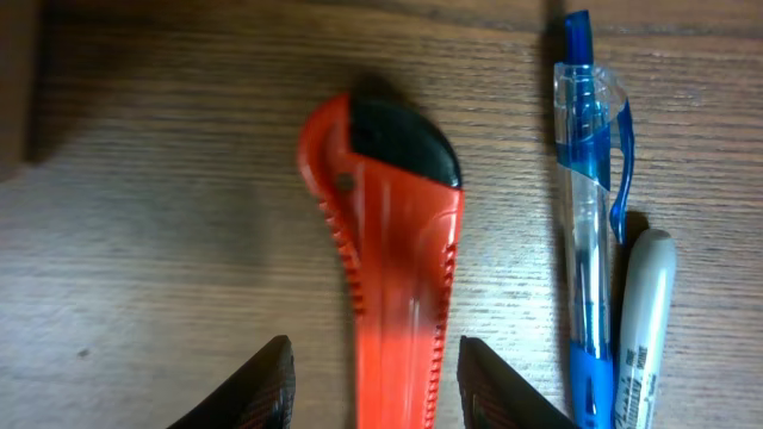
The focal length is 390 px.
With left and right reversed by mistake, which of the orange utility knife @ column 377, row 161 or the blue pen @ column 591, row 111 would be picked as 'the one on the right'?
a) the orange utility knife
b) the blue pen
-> a
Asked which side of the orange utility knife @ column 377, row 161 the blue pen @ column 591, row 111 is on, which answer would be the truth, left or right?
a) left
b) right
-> b
